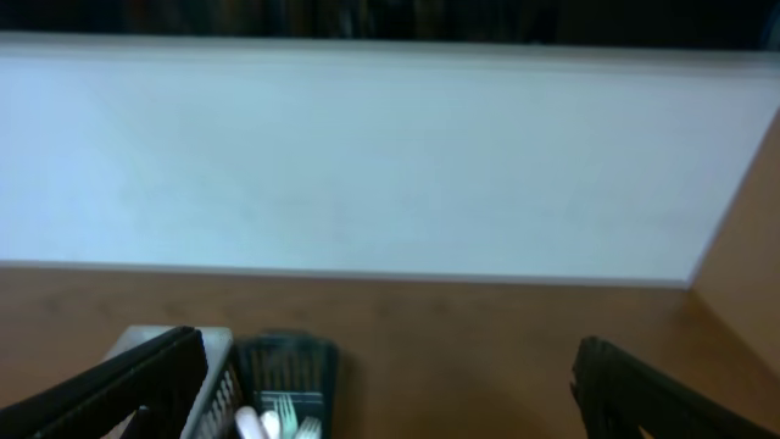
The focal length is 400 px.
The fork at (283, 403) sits 18 inches from the gripper's fingertips.
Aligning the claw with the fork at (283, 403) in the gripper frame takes 5 inches left and 13 inches down.
